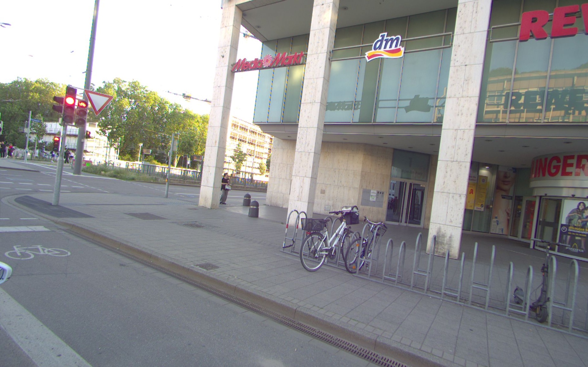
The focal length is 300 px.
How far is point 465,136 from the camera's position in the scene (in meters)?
8.73

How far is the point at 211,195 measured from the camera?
1407 cm

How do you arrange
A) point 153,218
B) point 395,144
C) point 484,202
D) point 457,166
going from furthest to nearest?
point 484,202, point 395,144, point 153,218, point 457,166

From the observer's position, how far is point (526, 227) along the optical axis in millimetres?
18442

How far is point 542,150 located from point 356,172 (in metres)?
8.15

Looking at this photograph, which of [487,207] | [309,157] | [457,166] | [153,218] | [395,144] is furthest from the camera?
[487,207]

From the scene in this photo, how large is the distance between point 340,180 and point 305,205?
641cm

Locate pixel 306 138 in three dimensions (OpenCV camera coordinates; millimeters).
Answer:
(421, -1943, 11506)

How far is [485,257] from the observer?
9.85 meters

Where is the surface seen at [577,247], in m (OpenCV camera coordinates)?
(11.23, 2.15, 12.02)

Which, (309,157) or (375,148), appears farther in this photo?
(375,148)

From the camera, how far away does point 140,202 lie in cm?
1310

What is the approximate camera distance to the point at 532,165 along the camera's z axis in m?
14.4

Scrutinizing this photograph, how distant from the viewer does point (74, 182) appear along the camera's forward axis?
17962 mm

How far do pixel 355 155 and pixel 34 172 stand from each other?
20.7 m

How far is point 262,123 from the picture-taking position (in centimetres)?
1690

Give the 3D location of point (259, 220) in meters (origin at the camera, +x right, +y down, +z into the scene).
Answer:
(-1.46, 1.14, 12.31)

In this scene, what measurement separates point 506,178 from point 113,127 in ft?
111

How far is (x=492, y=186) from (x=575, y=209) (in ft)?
26.2

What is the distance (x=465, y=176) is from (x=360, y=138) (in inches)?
276

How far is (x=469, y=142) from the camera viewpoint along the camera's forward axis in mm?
8664

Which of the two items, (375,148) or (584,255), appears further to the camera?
(375,148)

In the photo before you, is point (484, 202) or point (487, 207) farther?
point (487, 207)
